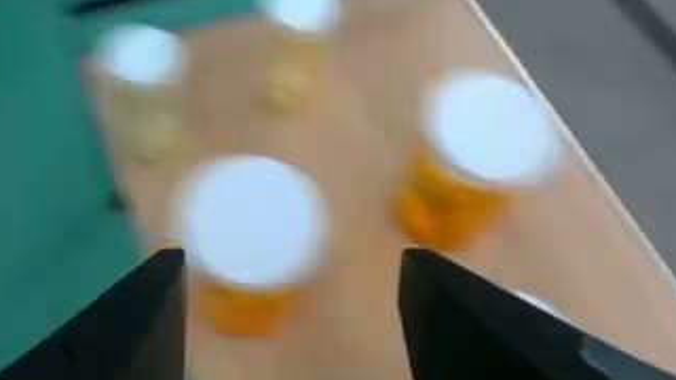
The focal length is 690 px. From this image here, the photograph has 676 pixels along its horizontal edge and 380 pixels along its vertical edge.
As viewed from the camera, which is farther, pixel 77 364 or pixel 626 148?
pixel 626 148

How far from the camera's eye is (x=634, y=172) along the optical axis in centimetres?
152.6

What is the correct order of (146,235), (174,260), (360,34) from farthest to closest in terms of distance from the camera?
(360,34) > (146,235) > (174,260)

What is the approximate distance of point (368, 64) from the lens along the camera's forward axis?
33.4 cm

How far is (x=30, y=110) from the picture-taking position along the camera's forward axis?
1.503 feet

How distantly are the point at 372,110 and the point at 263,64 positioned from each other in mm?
56

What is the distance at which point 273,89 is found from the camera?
11.93 inches

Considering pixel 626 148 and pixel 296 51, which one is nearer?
pixel 296 51

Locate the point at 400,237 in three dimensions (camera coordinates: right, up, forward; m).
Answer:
(0.024, -0.019, 0.290)

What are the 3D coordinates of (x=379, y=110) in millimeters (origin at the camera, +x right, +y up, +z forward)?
(18, 37, 321)

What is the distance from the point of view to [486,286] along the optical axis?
0.094m

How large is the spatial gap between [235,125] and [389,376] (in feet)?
0.410

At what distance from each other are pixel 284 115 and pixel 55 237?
0.199m

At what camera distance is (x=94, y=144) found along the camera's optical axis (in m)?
0.454

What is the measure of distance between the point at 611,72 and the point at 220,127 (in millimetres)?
1532

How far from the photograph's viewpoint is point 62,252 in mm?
414

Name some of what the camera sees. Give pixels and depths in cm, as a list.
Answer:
- shelf [609,290]: 29.4 cm

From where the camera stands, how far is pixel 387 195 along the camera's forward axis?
0.299 meters
